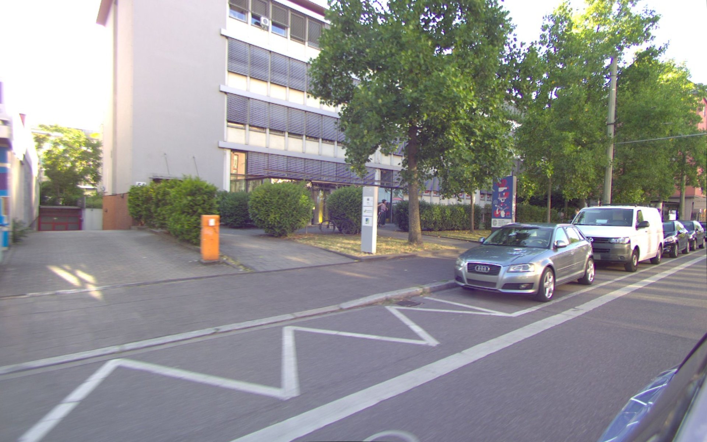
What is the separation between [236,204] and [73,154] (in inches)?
1386

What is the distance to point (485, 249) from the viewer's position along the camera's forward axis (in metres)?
7.30

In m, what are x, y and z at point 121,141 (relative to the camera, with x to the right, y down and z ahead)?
(-13.73, -4.36, 22.09)

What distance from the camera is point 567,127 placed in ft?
75.0

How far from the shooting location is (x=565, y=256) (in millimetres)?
7261

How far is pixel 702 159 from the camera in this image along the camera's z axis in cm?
3447

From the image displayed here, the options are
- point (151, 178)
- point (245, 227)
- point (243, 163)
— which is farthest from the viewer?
point (243, 163)

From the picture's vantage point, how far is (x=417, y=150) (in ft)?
43.5

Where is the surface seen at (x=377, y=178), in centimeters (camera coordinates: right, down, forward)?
(247, -313, 3110)

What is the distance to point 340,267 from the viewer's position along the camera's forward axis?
9240 mm

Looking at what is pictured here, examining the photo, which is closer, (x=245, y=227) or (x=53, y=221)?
(x=245, y=227)

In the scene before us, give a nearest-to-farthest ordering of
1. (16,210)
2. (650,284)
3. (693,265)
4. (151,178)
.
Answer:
(650,284), (693,265), (16,210), (151,178)

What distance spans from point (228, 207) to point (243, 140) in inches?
290

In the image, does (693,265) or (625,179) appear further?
(625,179)

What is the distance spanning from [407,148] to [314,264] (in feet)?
21.1

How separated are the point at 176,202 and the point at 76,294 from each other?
578cm

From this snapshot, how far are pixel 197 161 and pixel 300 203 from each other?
10.8 meters

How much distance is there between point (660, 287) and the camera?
7893 mm

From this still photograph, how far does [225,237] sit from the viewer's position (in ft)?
44.5

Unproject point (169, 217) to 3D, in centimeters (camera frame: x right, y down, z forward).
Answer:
(-586, 4, 1193)

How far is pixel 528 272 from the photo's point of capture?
21.3ft

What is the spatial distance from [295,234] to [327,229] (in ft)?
10.2

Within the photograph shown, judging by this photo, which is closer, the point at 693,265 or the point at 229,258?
the point at 229,258
